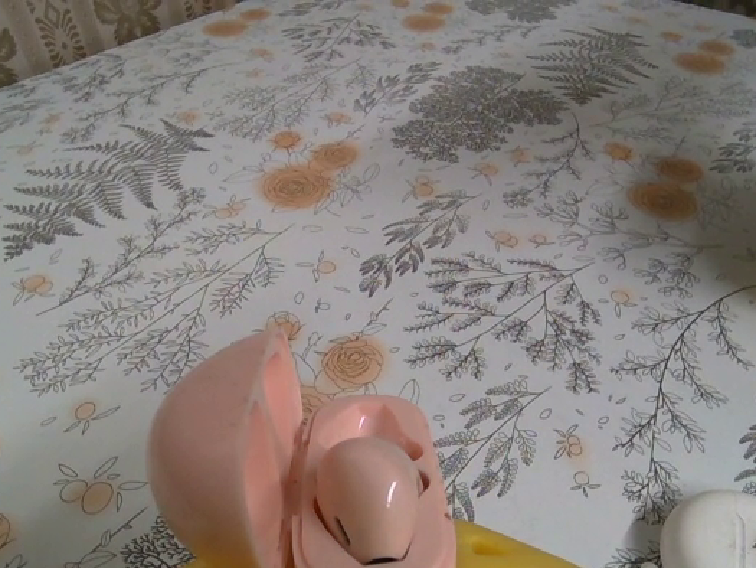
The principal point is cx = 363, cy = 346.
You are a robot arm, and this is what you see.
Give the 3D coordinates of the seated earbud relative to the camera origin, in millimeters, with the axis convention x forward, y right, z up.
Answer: (64, 1, -16)
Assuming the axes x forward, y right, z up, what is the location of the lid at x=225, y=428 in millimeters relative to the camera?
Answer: (64, -16, -9)
